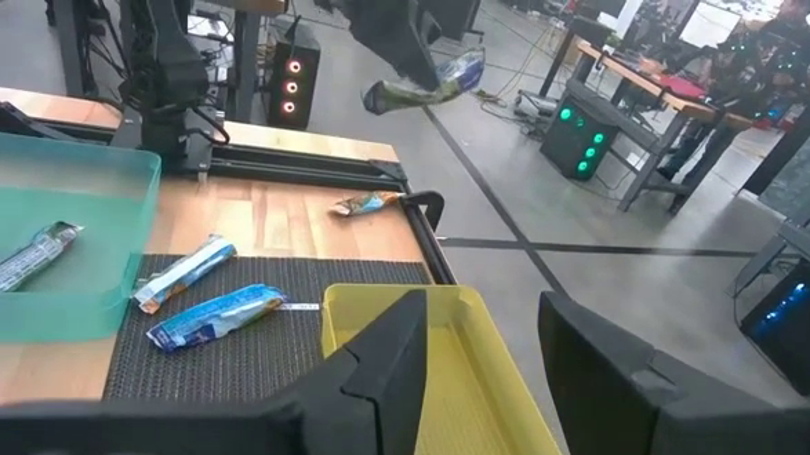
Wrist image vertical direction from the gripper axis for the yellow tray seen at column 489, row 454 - down
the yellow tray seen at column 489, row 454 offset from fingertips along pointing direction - 24.8 cm
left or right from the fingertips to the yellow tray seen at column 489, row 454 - right
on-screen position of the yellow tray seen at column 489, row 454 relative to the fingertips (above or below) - below
